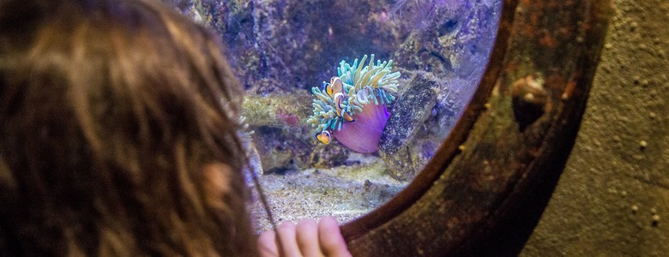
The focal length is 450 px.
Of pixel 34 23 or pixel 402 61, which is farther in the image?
pixel 402 61

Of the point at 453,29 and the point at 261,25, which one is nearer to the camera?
the point at 453,29

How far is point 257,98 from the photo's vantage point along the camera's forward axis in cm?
442

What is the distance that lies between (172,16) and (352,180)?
137 inches

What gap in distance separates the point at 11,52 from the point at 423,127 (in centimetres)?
289

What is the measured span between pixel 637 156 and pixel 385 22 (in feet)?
13.8

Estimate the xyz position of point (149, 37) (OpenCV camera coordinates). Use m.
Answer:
(-0.19, -0.10, 0.47)

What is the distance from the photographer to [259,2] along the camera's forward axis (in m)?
4.69

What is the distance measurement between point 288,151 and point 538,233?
3535mm

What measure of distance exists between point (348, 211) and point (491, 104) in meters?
2.04

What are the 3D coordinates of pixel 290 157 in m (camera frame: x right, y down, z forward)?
(-0.42, 0.27, 4.30)

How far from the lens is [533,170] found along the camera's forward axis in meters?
0.78

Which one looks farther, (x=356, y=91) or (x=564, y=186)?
(x=356, y=91)

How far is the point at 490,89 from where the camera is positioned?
79 cm

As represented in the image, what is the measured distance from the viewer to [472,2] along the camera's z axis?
13.2ft

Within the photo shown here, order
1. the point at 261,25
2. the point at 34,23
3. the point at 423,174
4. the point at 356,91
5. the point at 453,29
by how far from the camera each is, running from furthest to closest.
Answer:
the point at 261,25 > the point at 453,29 > the point at 356,91 > the point at 423,174 > the point at 34,23

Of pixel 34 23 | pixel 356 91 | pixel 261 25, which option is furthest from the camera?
pixel 261 25

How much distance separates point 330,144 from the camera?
4262 millimetres

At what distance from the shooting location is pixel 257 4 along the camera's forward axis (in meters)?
4.70

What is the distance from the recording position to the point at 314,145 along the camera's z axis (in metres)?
4.25

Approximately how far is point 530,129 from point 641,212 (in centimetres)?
24

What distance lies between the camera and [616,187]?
77 centimetres

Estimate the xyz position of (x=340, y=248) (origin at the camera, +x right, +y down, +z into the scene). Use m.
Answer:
(0.01, 0.25, 0.95)
